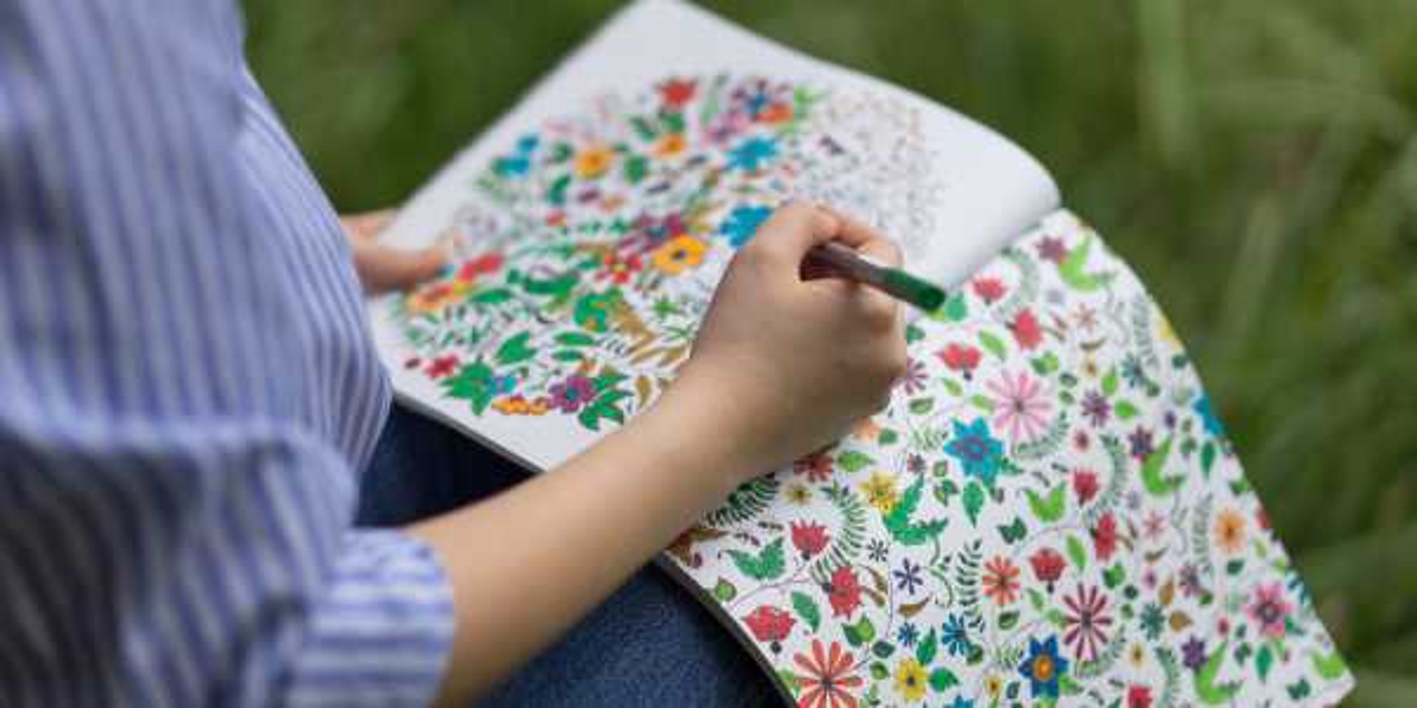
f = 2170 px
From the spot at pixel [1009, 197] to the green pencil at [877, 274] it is 160 millimetres.
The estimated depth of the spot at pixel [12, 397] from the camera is 671 millimetres.
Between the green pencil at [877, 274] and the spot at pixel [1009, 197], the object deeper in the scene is the spot at pixel [1009, 197].
